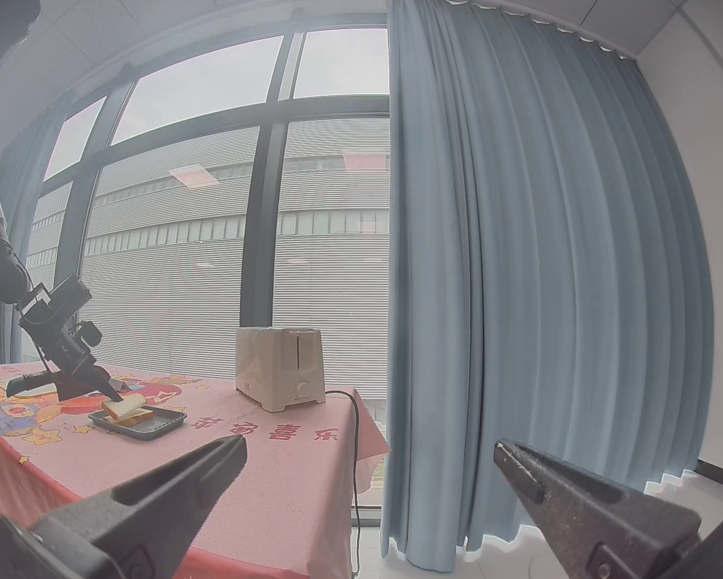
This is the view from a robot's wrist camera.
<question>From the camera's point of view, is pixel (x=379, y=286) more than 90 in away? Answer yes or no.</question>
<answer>No</answer>
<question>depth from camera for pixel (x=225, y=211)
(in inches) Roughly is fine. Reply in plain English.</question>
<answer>46 in from the camera.</answer>
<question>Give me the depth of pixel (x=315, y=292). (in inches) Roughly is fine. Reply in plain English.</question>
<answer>Roughly 43 in from the viewpoint.</answer>
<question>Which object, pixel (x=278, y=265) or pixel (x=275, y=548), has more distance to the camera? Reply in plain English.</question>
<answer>Farther: pixel (x=278, y=265)</answer>
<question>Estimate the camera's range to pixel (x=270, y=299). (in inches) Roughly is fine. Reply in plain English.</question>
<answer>It's roughly 43 in from the lens.</answer>
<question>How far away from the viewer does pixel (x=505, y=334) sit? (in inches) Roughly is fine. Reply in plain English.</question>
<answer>That's 34 in.</answer>
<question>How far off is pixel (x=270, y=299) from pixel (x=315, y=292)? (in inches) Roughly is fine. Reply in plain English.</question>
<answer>Estimated: 8 in.</answer>
